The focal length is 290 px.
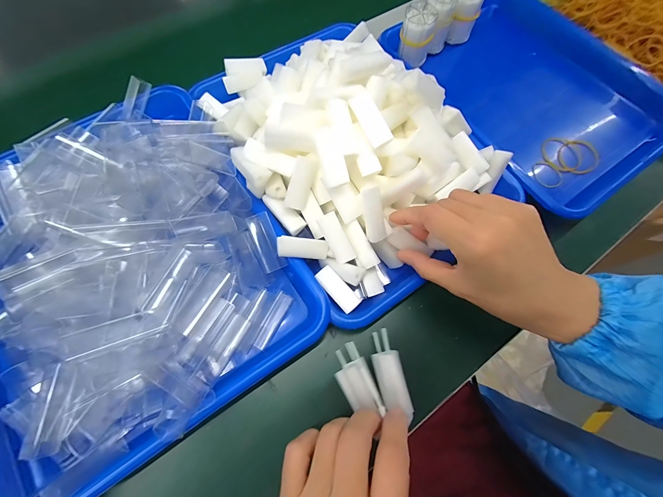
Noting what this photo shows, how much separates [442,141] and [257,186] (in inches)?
6.83

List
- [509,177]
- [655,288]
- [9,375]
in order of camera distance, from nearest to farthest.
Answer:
1. [655,288]
2. [9,375]
3. [509,177]

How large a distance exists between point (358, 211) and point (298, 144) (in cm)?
7.7

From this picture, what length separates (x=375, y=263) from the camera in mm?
258

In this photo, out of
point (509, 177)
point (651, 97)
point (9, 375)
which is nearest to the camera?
point (9, 375)

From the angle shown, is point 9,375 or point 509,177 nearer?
point 9,375

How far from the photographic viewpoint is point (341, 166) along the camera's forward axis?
0.771 ft

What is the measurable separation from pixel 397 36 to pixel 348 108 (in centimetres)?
20.7

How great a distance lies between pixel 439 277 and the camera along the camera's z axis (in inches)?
9.65

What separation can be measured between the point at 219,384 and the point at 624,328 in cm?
29.1

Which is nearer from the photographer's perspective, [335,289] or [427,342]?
[335,289]

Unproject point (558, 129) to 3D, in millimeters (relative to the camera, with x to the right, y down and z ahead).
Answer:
(291, -153, 372)

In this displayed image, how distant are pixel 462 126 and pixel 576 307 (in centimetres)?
19.2

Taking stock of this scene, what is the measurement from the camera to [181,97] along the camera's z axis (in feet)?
1.081

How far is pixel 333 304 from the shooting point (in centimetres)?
25.9

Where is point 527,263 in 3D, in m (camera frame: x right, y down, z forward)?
(0.134, 0.010, 0.199)

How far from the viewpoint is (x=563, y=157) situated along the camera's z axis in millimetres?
347

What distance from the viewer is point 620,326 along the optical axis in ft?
0.632

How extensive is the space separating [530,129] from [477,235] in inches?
10.66

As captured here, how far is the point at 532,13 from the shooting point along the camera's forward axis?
406 millimetres

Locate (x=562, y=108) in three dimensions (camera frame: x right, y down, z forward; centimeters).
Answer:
(30.4, -18.5, 38.2)

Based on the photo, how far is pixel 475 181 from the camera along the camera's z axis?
286 mm

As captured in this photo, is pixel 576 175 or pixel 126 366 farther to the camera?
pixel 576 175
